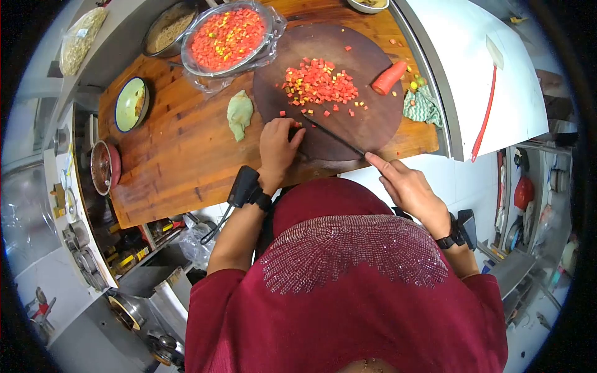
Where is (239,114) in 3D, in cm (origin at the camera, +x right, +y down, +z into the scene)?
(-12.1, -17.6, 40.0)

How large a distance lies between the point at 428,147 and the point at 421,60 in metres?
0.256

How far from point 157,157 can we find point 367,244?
2.037 ft

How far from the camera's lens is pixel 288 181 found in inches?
17.70

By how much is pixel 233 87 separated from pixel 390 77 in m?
0.371

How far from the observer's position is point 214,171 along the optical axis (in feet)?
1.557

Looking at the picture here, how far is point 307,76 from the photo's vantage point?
1.156 feet

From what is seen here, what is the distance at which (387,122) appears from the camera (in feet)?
1.203

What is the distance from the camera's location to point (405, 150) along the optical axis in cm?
41.3

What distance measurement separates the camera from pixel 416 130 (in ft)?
1.290

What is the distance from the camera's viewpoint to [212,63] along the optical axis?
34.0cm

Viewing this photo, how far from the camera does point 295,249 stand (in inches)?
7.17

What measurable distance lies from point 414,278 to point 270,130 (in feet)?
1.100

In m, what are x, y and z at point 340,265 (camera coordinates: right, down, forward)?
(0.044, 0.067, 0.160)

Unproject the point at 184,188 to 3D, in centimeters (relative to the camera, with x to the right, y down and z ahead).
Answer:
(-31.8, -0.7, 50.1)

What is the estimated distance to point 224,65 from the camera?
0.340 metres
